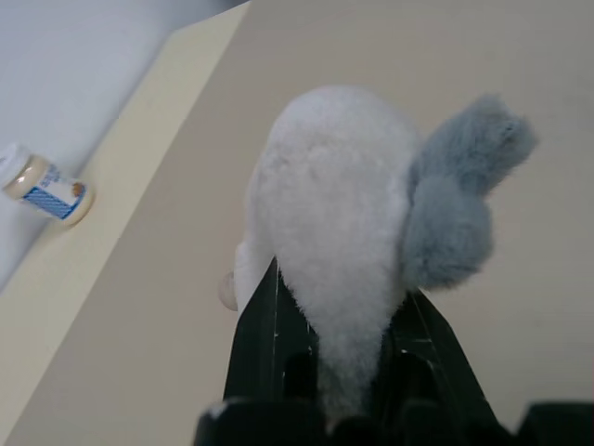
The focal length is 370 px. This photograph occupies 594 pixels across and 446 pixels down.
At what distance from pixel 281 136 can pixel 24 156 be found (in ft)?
1.568

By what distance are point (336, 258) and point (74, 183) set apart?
50.5cm

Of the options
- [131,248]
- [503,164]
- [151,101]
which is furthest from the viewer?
[151,101]

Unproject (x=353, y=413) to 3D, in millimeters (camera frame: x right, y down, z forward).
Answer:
(10, 34, 64)

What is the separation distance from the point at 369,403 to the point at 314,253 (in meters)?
0.029

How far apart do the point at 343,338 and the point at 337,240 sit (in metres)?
0.017

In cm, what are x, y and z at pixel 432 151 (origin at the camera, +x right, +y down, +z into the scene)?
(2.4, -1.3, 6.5)

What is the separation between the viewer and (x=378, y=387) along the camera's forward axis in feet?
0.212

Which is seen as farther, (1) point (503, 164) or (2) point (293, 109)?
(2) point (293, 109)

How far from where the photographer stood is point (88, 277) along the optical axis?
0.393 m

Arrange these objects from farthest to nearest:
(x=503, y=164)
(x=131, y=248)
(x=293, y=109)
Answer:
1. (x=131, y=248)
2. (x=293, y=109)
3. (x=503, y=164)

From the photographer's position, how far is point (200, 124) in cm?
44.9

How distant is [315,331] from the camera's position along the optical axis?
0.207 feet

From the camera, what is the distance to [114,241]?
1.329 ft

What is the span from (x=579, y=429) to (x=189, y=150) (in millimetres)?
430

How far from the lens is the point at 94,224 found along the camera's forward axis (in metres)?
0.454

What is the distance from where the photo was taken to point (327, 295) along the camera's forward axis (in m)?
0.063

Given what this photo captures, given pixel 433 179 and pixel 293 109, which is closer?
pixel 433 179

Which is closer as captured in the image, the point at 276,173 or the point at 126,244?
the point at 276,173

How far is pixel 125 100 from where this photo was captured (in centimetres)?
67.5

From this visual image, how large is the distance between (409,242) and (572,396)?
14.8 centimetres

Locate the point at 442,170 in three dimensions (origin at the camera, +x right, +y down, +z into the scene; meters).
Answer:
(0.025, -0.009, 0.063)

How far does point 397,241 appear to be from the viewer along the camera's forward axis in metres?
0.064
